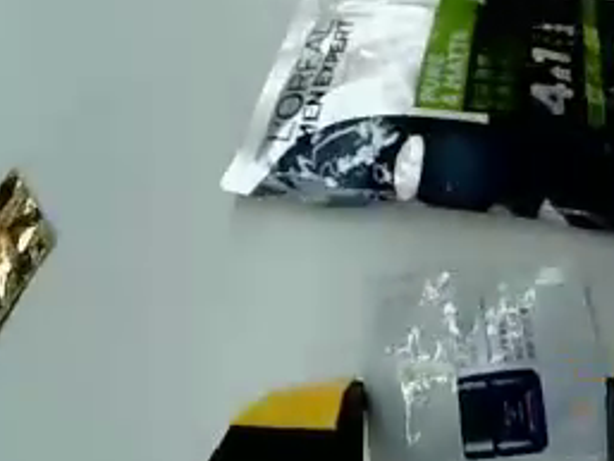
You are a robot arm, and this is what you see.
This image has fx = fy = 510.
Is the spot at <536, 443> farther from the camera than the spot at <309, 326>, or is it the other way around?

The spot at <309, 326>.

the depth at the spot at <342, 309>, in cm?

About 15.6 cm.

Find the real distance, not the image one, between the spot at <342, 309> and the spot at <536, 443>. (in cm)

About 7.0 cm.

